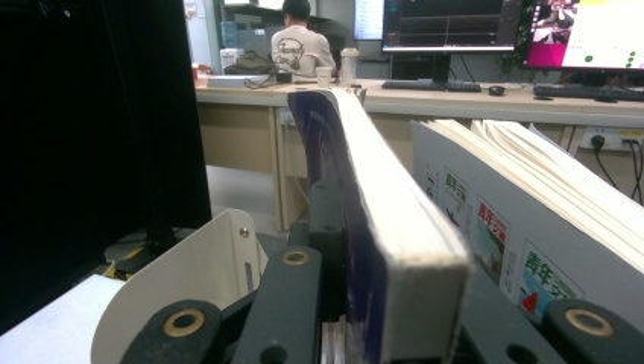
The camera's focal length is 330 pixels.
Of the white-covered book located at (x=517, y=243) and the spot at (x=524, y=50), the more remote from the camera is the spot at (x=524, y=50).
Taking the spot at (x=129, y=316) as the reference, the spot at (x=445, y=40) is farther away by 134 cm.
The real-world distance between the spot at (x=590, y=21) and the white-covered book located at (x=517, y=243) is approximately 170 cm.
